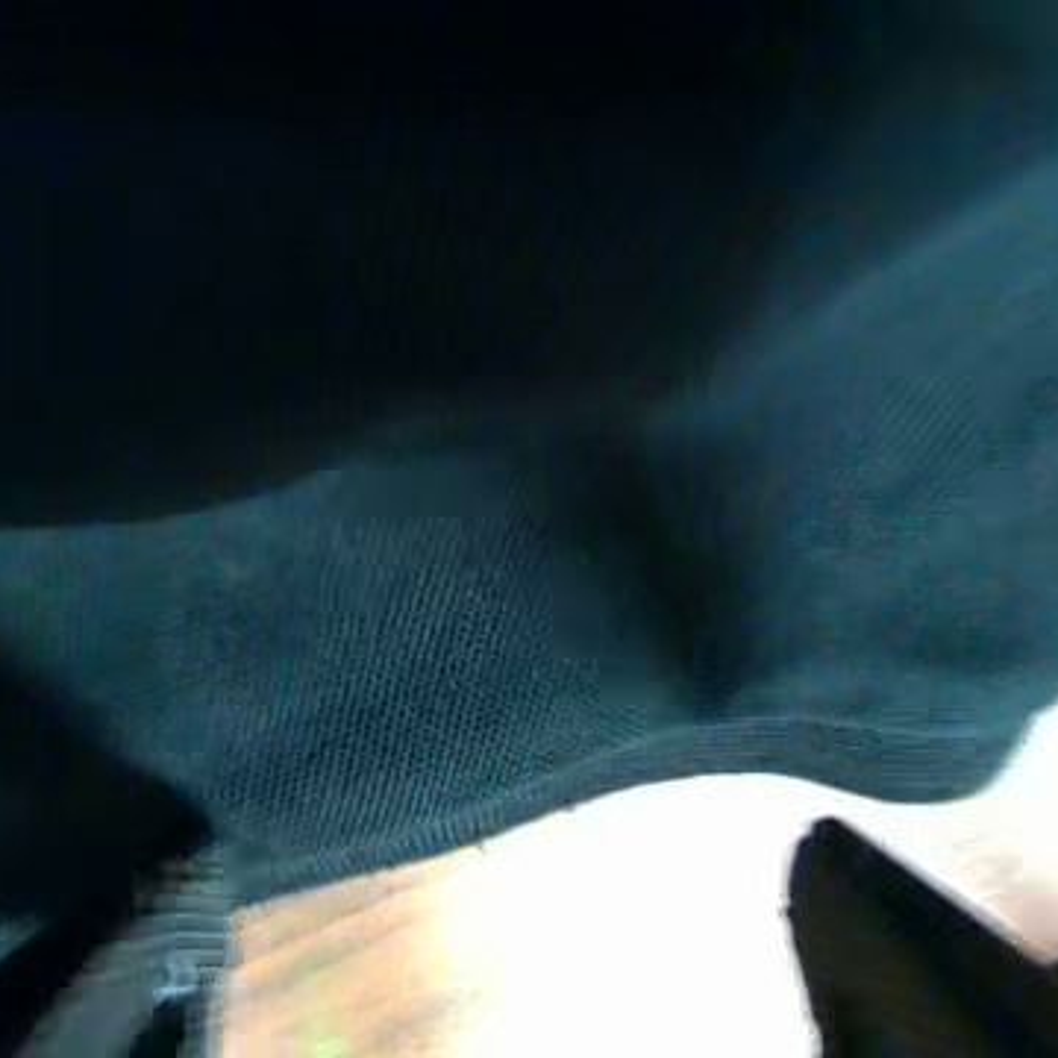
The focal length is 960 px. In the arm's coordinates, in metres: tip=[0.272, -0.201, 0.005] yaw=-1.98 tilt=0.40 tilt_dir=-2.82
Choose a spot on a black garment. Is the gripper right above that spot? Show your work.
Black garment: pixel (324, 430)
Spot straight below the gripper: (474, 776)
Offset right in the image ≈ -0.010 m
Offset up in the image ≈ 0.046 m
Image right, in the arm's axes = (cos(yaw), sin(yaw)) = (cos(-1.98), sin(-1.98)) = (-0.398, -0.917)
Image up, in the arm's axes = (-sin(yaw), cos(yaw)) = (0.917, -0.398)
Move = offset right · image right + offset up · image up = -0.010 · (-0.398, -0.917) + 0.046 · (0.917, -0.398) = (0.046, -0.009) m
Target = tip + move = (0.272, -0.201) + (0.046, -0.009) = (0.318, -0.210) m
Length of the move = √(0.046² + (-0.009)²) = 0.047 m
Lined up (within 0.02 m)? 0.047 ≥ 0.02, so no
